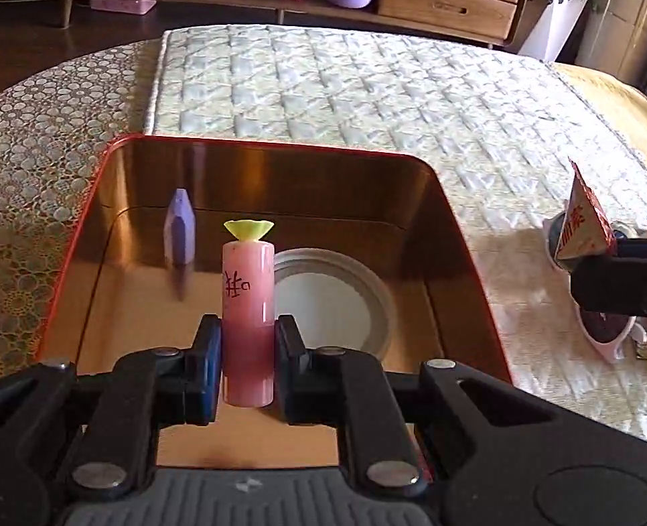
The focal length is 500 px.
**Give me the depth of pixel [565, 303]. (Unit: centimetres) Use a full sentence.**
Pixel [565, 303] lies at roughly 31.3 cm from the camera.

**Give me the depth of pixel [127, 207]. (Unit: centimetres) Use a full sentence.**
Pixel [127, 207] lies at roughly 27.8 cm from the camera.

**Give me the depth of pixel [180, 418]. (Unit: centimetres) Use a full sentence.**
Pixel [180, 418] lies at roughly 10.0 cm from the camera.

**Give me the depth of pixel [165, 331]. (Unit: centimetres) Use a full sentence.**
Pixel [165, 331] lies at roughly 24.4 cm from the camera.

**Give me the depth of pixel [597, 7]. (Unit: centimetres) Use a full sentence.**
Pixel [597, 7] lies at roughly 155.9 cm from the camera.

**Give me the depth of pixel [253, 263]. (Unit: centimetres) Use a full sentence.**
Pixel [253, 263] lies at roughly 14.8 cm from the camera.

